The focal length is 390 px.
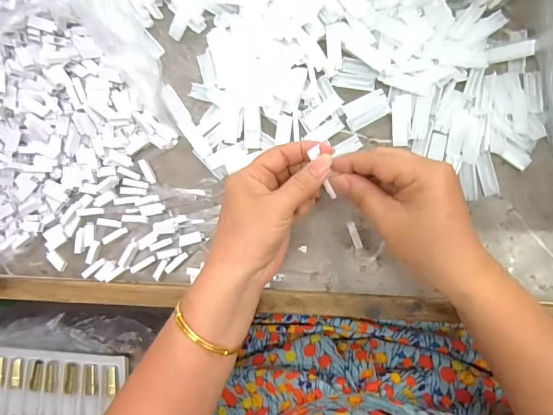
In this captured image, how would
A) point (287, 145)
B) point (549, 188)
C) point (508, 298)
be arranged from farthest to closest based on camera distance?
point (549, 188) > point (287, 145) > point (508, 298)

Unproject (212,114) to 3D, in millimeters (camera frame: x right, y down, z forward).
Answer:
(-64, -93, 387)

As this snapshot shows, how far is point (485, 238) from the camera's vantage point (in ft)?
1.169

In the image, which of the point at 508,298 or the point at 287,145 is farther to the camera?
the point at 287,145

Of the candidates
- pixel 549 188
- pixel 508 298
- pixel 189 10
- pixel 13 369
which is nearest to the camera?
pixel 508 298

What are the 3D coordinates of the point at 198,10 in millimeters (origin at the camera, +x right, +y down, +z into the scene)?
(-80, -203, 399)

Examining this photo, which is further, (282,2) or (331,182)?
(282,2)

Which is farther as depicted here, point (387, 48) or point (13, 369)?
point (13, 369)

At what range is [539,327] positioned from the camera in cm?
25.6

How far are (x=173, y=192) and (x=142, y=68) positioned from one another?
0.404 ft

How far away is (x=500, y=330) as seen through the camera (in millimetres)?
257

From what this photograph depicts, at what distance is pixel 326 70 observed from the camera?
1.251ft

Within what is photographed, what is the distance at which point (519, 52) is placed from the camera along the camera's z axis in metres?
0.346

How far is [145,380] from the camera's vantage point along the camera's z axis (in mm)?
278

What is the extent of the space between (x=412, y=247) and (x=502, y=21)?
0.244 m

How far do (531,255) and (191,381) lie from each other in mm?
311

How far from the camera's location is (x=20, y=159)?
15.03 inches

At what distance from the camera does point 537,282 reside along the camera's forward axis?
1.134 ft

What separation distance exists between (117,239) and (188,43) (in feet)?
0.707

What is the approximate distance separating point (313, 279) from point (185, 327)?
0.454 feet

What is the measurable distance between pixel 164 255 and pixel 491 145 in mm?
322

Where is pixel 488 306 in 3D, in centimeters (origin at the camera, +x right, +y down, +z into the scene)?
(14.0, 6.6, 25.6)

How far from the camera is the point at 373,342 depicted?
1.331 feet
